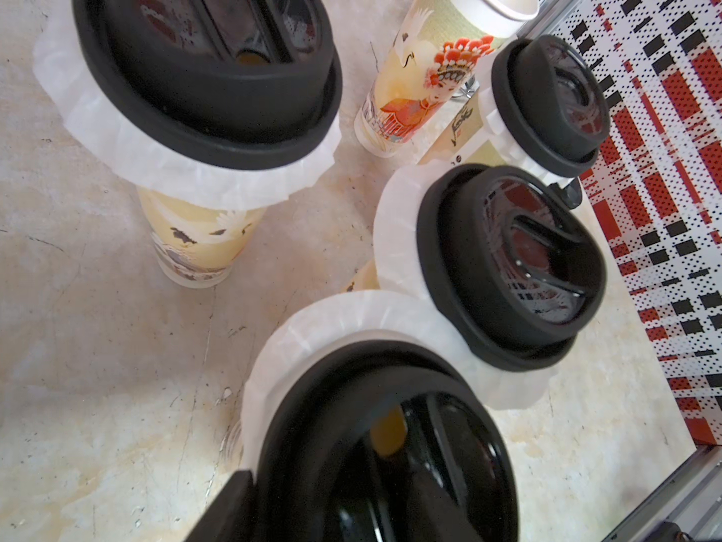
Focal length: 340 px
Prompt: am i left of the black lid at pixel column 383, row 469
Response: Yes

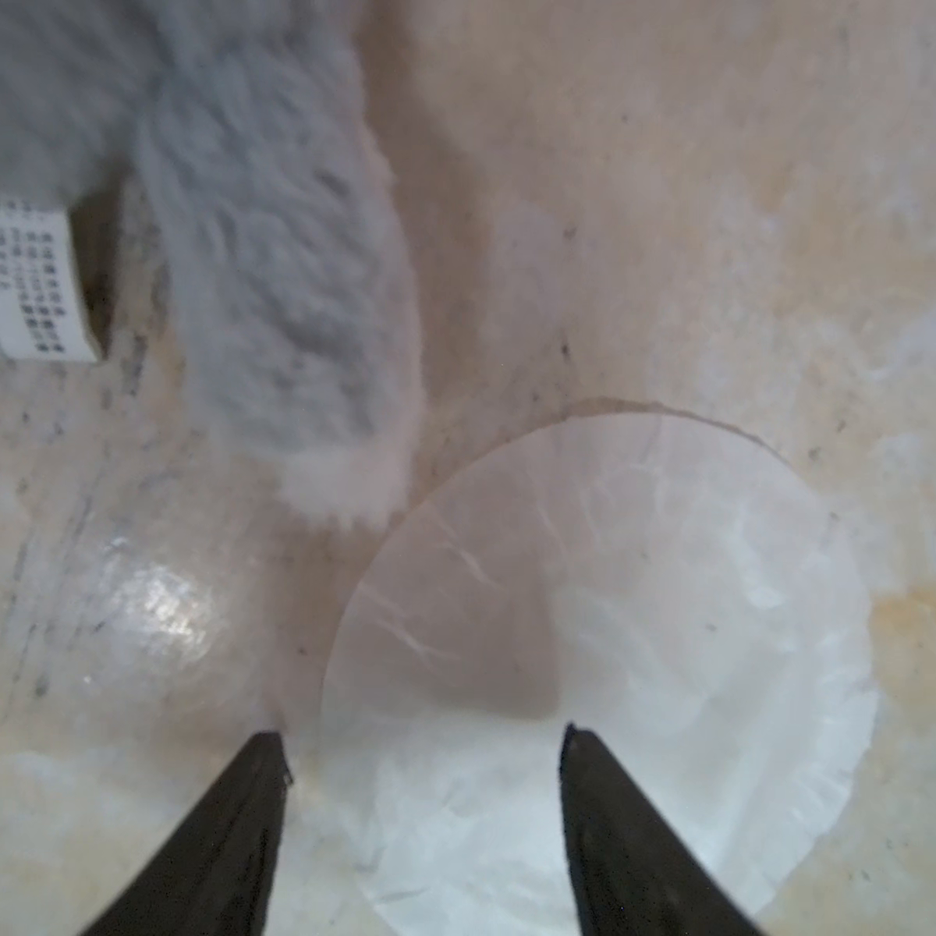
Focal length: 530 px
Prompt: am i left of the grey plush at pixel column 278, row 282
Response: No

